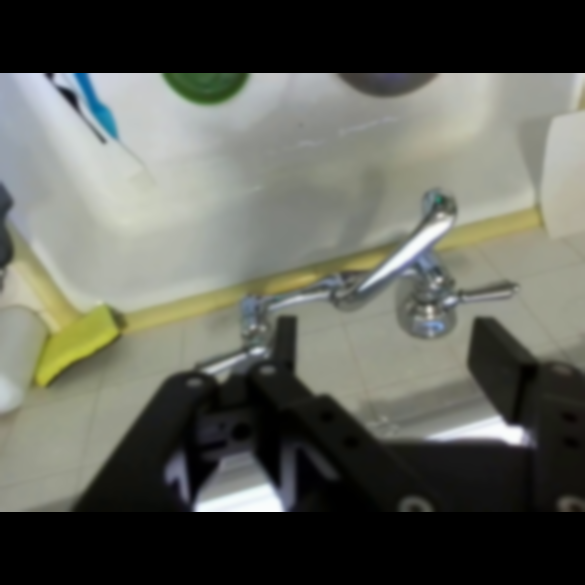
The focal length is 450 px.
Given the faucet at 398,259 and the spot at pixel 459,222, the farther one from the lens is the spot at pixel 459,222.
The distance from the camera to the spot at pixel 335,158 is 709 mm.
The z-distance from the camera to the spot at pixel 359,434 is 88 mm.
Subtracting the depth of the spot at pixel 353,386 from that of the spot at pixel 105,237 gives 192 mm.
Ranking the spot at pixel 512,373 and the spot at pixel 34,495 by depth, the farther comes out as the spot at pixel 34,495.
